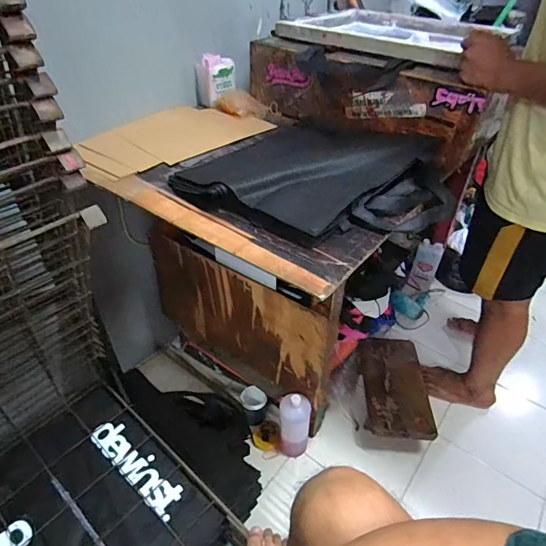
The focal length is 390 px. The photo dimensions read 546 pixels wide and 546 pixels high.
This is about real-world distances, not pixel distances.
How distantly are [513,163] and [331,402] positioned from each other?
31.53 inches

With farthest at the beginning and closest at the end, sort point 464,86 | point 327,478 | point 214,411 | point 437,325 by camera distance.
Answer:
point 437,325 → point 214,411 → point 464,86 → point 327,478

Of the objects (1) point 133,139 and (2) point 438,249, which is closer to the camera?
(1) point 133,139

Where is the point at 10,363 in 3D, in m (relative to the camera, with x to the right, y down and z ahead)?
(-0.538, 0.185, 0.805)

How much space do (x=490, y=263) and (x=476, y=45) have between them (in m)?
0.468

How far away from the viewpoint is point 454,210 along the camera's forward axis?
1.634 metres

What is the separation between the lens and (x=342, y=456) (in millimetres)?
1140

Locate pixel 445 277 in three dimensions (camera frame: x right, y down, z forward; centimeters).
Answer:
(83.2, 2.2, 190.0)

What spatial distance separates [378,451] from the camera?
115.5 cm

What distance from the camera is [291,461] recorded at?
1134mm

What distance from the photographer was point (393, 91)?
2.840 ft

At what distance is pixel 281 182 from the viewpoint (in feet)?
2.232

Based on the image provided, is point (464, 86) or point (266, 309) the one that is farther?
point (266, 309)

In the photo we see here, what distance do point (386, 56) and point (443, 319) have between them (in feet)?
3.352

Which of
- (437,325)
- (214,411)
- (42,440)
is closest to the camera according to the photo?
(42,440)

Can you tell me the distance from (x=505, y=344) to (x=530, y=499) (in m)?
0.422

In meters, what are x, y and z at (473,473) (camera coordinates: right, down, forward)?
(0.577, 0.576, 1.131)

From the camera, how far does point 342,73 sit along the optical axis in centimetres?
91.2

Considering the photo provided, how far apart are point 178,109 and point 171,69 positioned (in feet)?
0.341

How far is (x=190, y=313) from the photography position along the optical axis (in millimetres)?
1246

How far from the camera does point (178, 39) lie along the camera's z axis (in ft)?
3.349

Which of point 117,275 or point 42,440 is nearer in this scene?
point 42,440

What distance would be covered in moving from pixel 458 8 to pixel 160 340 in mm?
1341
